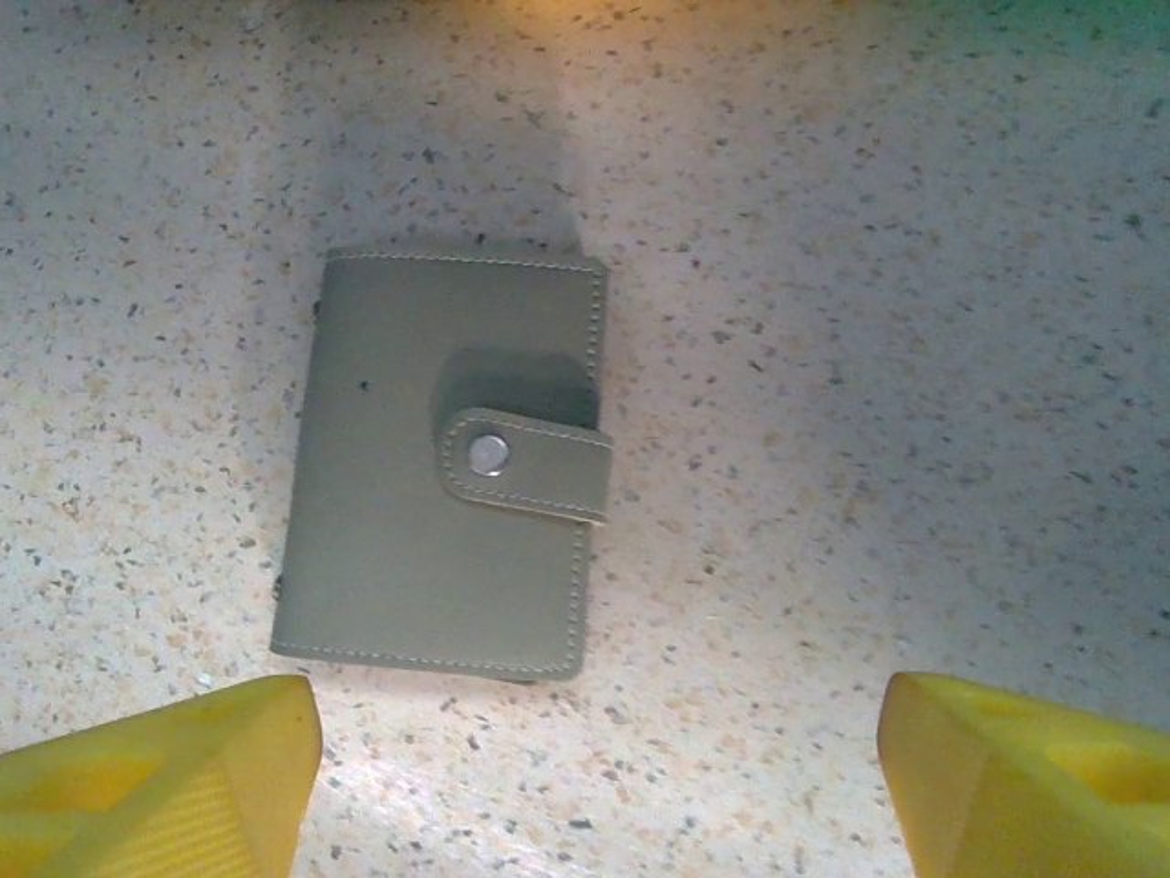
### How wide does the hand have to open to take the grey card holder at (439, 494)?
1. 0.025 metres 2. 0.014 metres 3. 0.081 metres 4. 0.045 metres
3

